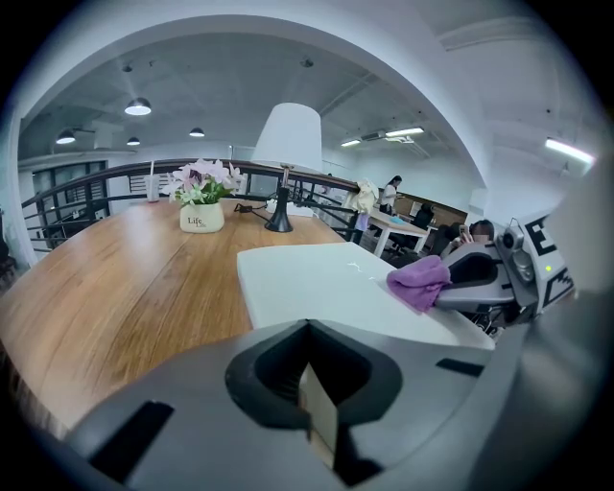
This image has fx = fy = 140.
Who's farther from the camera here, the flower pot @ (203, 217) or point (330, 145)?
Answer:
Point (330, 145)
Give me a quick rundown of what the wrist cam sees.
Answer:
A wooden table holds a potted bunch of pink and white flowers, a lamp with a white shade and a flat white panel. On the right, another gripper is next to a purple cloth. Behind the table is a railing and an office-like room with people and desks.
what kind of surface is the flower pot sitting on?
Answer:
A wooden tabletop
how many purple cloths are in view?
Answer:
Just one
